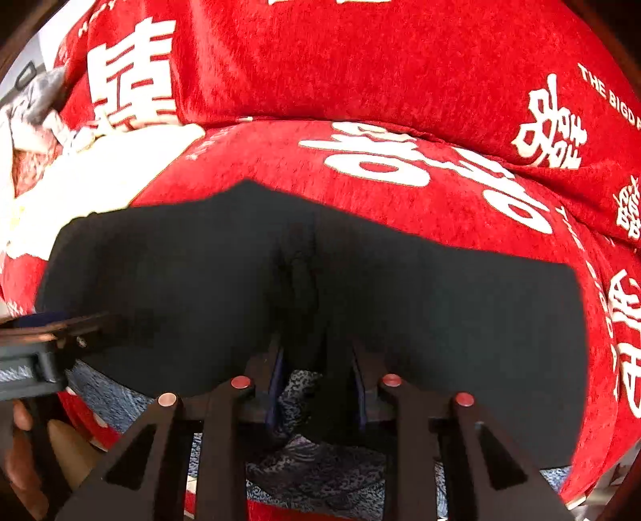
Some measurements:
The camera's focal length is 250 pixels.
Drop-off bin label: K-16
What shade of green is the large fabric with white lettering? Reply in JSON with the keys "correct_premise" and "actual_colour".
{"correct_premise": false, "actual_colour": "red"}
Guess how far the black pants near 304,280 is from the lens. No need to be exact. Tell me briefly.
The distance between the lens and the black pants near 304,280 is 141 millimetres.
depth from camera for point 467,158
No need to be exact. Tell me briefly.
The distance between the lens and point 467,158 is 299 millimetres.
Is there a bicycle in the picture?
No, there isn't.
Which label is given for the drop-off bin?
K-16
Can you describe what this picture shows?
A black garment lies on red fabric printed with white Korean lettering, with dark gripper jaws reaching in from the bottom edge.
